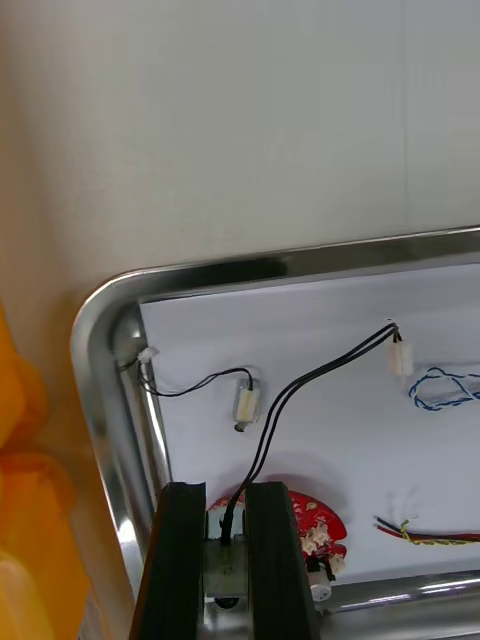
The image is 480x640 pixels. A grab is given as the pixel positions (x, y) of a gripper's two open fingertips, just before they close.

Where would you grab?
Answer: [[217, 388], [276, 396]]

